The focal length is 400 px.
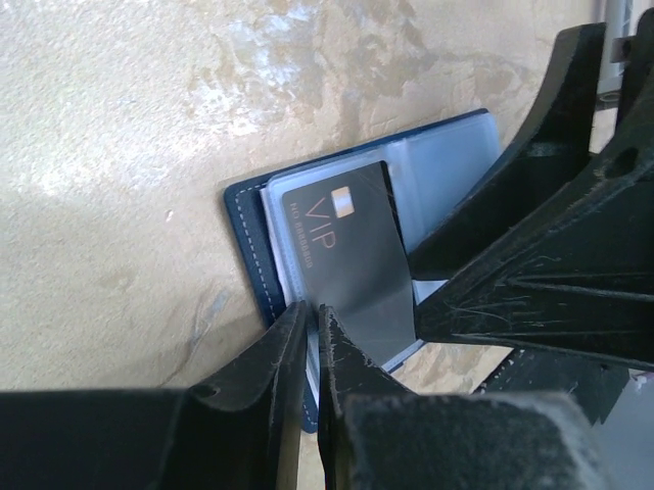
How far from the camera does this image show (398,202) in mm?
173

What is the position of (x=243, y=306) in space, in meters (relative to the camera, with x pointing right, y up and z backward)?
(-0.032, -0.021, -0.144)

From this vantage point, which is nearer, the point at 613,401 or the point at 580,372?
the point at 580,372

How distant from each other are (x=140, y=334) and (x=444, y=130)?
0.514 ft

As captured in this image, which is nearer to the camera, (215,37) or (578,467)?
(578,467)

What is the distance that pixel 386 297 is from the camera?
0.171m

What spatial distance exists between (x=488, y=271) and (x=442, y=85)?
11.9cm

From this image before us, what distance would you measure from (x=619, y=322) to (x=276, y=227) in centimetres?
11.6

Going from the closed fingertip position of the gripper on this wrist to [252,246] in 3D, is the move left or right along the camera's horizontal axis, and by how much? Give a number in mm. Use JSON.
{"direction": "left", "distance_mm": 20}

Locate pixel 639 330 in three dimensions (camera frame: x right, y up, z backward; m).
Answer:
(0.096, -0.026, -0.123)

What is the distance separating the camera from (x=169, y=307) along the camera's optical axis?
128 mm

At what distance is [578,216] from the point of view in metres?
0.114

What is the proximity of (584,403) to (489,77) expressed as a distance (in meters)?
0.251

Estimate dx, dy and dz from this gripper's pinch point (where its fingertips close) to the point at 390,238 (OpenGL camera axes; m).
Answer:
(0.033, 0.029, -0.023)

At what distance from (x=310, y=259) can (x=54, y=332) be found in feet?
0.267

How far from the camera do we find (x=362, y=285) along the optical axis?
162mm

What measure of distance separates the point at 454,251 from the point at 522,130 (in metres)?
0.058

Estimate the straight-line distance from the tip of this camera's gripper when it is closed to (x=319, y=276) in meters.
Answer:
0.014

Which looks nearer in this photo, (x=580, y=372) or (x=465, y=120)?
(x=465, y=120)

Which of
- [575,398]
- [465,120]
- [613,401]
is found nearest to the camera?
[465,120]

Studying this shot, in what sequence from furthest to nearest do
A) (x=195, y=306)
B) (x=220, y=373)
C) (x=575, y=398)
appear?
(x=575, y=398)
(x=195, y=306)
(x=220, y=373)

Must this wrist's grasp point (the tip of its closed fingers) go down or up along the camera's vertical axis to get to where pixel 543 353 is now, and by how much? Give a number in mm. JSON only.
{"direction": "down", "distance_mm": 47}

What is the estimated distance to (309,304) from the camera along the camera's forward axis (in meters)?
0.149

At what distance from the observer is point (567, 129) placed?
6.13 inches

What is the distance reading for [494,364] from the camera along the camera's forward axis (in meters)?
0.240

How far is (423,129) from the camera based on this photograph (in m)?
0.189

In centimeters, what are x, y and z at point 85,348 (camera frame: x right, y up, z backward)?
(-7.2, -2.9, -11.5)
